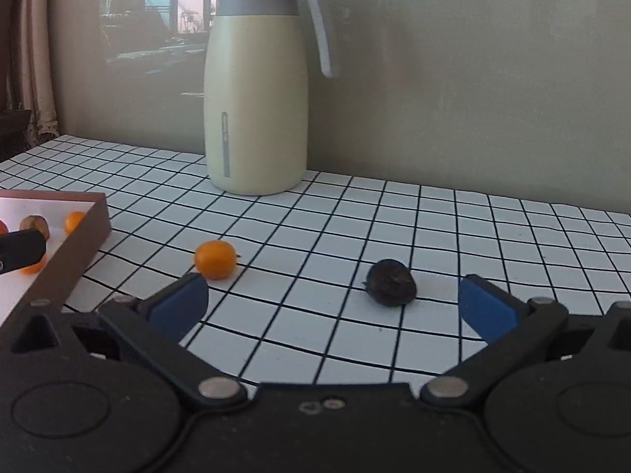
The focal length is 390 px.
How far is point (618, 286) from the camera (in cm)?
31.5
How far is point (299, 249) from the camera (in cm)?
37.5
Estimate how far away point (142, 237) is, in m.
0.373
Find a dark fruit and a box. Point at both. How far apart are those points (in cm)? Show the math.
Dark fruit: at (389, 283), depth ≈ 29.8 cm
Box: at (71, 253), depth ≈ 28.1 cm
Gap across the image ≈ 27.6 cm
Depth gap = 29.8 − 28.1 = 1.7 cm
Straight-line distance = √(gap across the image² + depth gap²) = √(27.6² + 1.7²) = 27.7 cm
